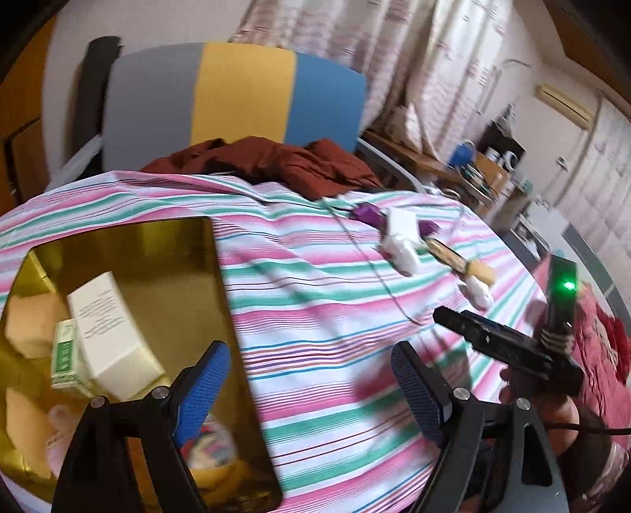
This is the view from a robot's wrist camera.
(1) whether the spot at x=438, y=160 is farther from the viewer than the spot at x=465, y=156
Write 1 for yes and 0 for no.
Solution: 0
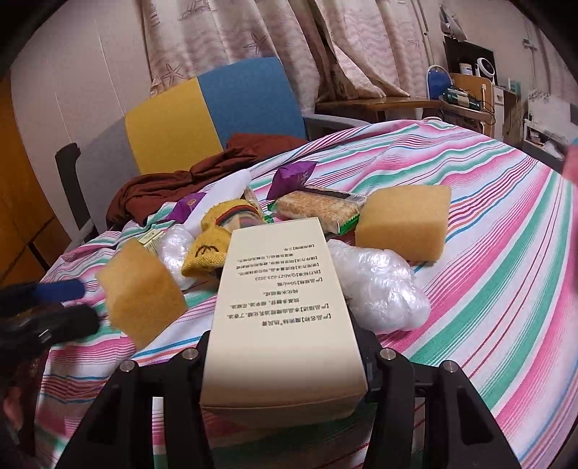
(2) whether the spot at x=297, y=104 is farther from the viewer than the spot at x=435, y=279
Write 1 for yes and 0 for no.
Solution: 1
